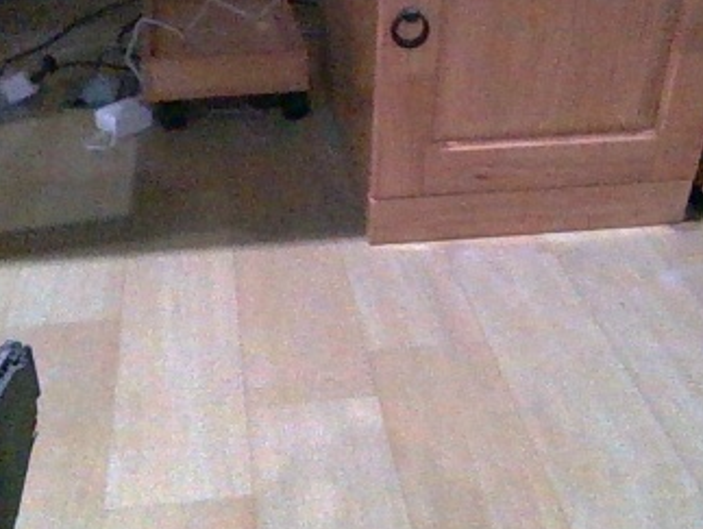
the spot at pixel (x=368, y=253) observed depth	105 centimeters
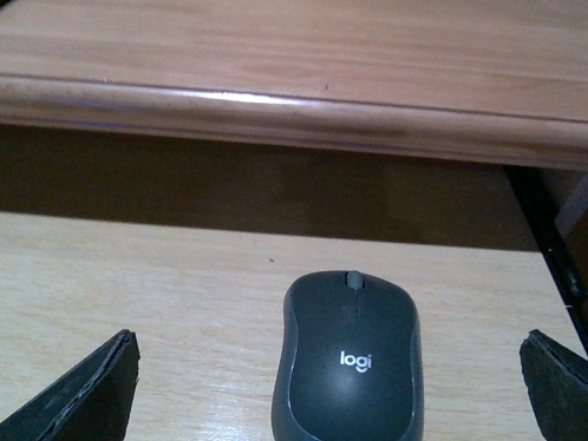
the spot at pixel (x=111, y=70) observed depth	24 centimeters
